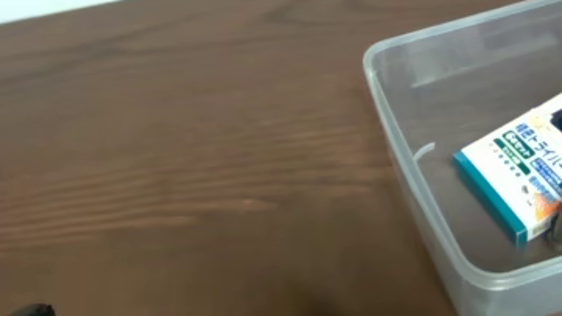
> How far does the camera sit from the point at x=256, y=53? Reply in plain English.
Somewhere near 52.1 centimetres.
> What's the 3D distance the point at x=377, y=256 to the point at x=337, y=129? Reply in plain English.
Roughly 12.6 centimetres.
> Could you estimate how much farther the point at x=337, y=129 is from the camera than the point at x=285, y=274? Reply in plain English.
I'd say 7.7 centimetres.
> How far off is the point at x=329, y=305 from whoever took this picture? Reply in plain English.
Estimated at 32.9 centimetres.
